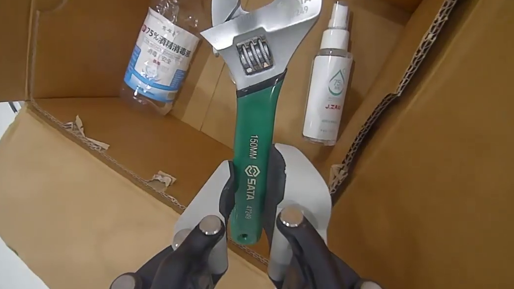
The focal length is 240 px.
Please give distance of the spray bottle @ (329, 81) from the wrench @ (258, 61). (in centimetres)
16 centimetres
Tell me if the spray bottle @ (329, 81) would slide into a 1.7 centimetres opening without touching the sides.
no
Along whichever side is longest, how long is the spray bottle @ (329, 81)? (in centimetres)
14 centimetres
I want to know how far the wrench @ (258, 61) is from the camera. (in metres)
0.10 metres
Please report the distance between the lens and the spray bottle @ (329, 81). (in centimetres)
24 centimetres
